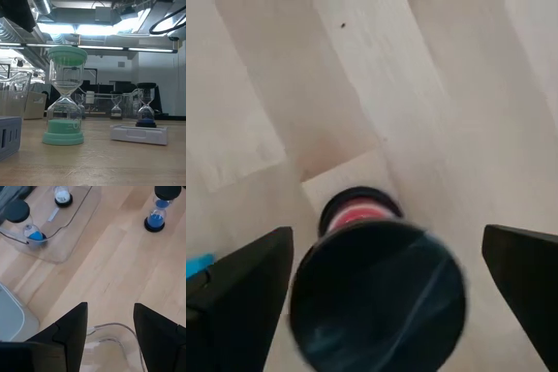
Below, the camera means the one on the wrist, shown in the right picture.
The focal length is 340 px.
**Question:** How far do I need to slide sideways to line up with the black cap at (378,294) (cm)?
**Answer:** 0.6 centimetres to the left

